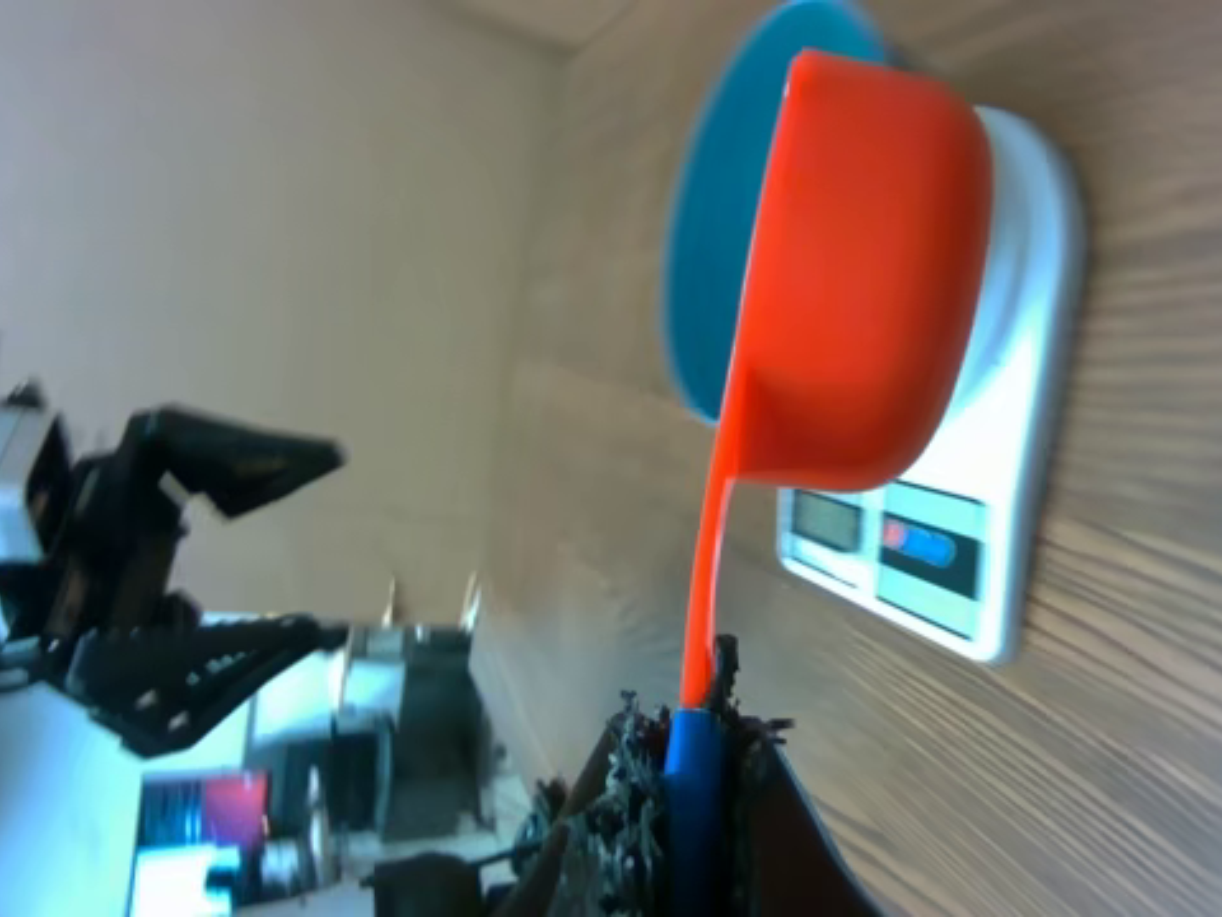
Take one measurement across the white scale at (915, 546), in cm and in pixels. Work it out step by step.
Real size: about 18.6 cm
Edge pixels: (875, 613), (1079, 205)
Apparent size = sqrt((1079 - 875)^2 + (613 - 205)^2) = 456 px
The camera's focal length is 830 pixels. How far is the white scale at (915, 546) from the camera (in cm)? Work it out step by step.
Distance = focal length * real size / apparent size = 830 * 18.6 / 456 = 33.9 cm
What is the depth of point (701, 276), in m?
0.402
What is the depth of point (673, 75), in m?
0.709
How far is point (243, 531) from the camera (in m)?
0.999
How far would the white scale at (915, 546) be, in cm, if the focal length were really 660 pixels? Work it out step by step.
Distance = focal length * real size / apparent size = 660 * 18.6 / 456 = 26.9 cm
